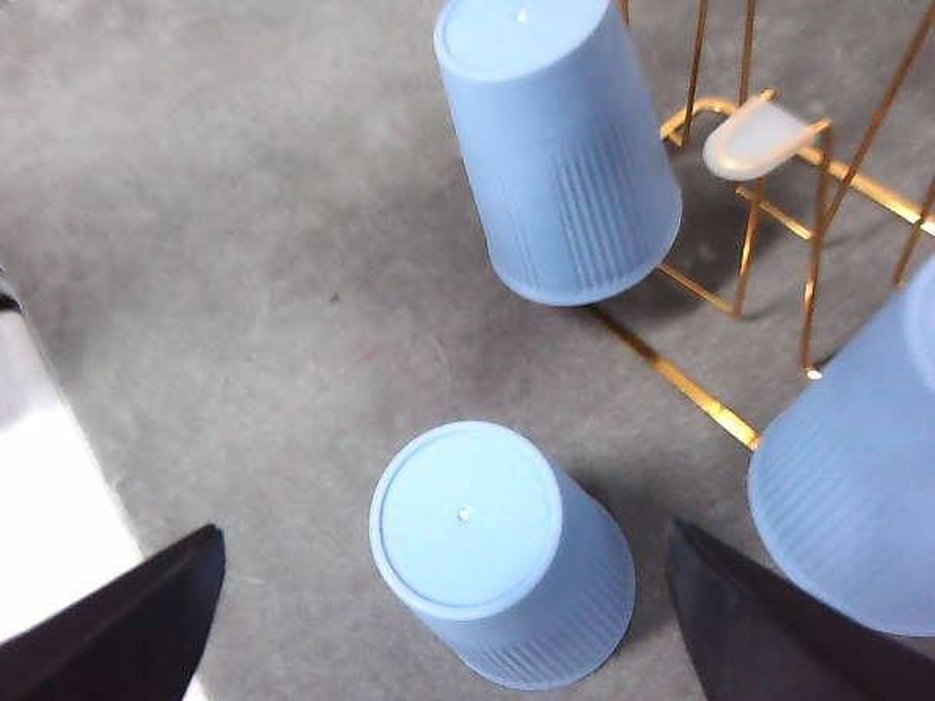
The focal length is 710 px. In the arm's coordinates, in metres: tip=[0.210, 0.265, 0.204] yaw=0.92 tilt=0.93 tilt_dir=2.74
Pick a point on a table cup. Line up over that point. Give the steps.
Table cup: pixel (502, 550)
Spot straight below the gripper: (571, 655)
Error right in the image ≈ -0.007 m
Error up in the image ≈ 0.019 m
Image right, in the arm's axes = (cos(yaw), sin(yaw)) = (cos(0.92), sin(0.92)) = (0.606, 0.796)
Image up, in the arm's axes = (-sin(yaw), cos(yaw)) = (-0.796, 0.606)
Move = error right × image right + error up × image up = -0.007 × (0.606, 0.796) + 0.019 × (-0.796, 0.606) = (-0.019, 0.006) m
Target = tip + move = (0.210, 0.265) + (-0.019, 0.006) = (0.191, 0.271) m
Distance to move = √((-0.019)² + 0.006²) = 0.01992 m
Lined up before the move (within 0.02 m)? 0.01992 < 0.02, so yes
